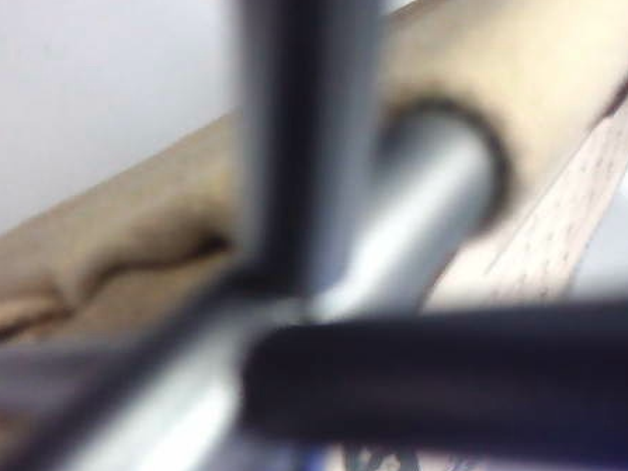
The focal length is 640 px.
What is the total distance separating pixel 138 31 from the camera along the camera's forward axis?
0.766 ft

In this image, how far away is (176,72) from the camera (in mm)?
231

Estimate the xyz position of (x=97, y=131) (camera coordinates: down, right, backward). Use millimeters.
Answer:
(-32, -66, -205)

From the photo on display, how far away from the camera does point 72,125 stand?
20.2cm

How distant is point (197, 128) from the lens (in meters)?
0.22

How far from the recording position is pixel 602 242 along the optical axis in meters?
0.29

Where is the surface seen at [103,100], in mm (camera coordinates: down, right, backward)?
(-43, -66, -212)

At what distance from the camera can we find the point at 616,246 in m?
0.29

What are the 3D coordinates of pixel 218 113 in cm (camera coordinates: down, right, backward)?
(-4.3, -3.3, -23.0)

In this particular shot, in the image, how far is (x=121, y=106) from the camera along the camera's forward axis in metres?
0.21

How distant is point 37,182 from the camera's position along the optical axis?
18.8 centimetres

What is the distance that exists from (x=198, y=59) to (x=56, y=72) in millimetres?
50

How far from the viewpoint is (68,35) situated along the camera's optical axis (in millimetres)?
219
